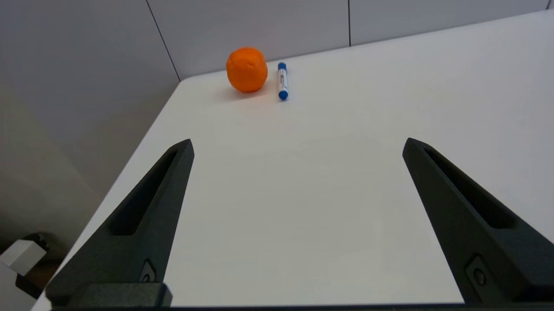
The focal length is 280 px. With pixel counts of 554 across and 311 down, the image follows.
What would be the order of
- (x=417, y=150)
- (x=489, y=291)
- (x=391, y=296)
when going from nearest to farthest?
(x=489, y=291) → (x=417, y=150) → (x=391, y=296)

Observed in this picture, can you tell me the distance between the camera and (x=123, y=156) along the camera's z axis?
79.5 centimetres

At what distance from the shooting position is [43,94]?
0.671 meters

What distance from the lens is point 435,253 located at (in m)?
0.215

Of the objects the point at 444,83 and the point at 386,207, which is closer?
the point at 386,207

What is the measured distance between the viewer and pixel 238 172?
13.32 inches

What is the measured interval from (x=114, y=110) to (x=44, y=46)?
185 millimetres

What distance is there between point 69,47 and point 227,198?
0.576 metres

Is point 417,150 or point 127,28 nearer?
point 417,150

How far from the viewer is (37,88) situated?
0.659 meters

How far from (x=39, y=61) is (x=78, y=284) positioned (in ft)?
2.588

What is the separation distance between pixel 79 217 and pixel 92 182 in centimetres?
20.2

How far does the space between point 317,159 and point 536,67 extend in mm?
364

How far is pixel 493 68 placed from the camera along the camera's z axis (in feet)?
1.396

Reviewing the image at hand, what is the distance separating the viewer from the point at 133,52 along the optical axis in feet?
2.018

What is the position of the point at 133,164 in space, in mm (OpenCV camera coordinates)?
(-211, 7, 398)

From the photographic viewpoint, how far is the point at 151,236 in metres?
0.077

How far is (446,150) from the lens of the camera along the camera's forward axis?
11.91 inches

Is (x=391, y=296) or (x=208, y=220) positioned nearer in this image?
(x=391, y=296)

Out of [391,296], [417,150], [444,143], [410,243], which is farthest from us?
[444,143]

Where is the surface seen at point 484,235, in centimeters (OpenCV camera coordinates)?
(5.4, 2.0, 7.4)

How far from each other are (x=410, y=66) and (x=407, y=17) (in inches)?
7.10

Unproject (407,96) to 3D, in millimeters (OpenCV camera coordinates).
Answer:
(185, -92, 407)
